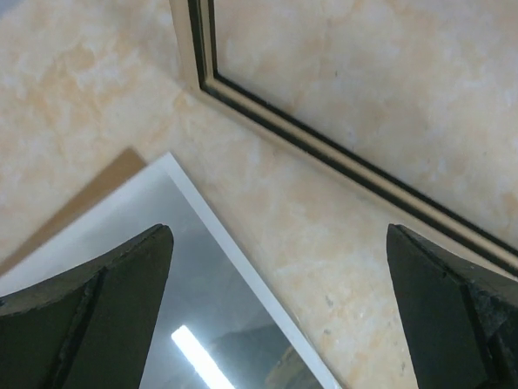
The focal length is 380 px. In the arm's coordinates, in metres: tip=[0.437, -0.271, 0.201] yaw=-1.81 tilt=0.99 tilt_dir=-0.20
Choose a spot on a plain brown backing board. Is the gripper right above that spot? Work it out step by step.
Plain brown backing board: pixel (90, 193)
Going straight down, the gripper lands at: (289, 227)
Error right in the image ≈ -0.176 m
Error up in the image ≈ 0.030 m
Image right, in the arm's axes = (cos(yaw), sin(yaw)) = (cos(-1.81), sin(-1.81)) = (-0.237, -0.972)
Image up, in the arm's axes = (-sin(yaw), cos(yaw)) = (0.972, -0.237)
Move = error right · image right + error up · image up = -0.176 · (-0.237, -0.972) + 0.030 · (0.972, -0.237) = (0.071, 0.164) m
Target = tip + move = (0.437, -0.271) + (0.071, 0.164) = (0.508, -0.107) m
Distance to move = √(0.071² + 0.164²) = 0.179 m
Lined up (within 0.02 m)? 0.179 ≥ 0.02, so no
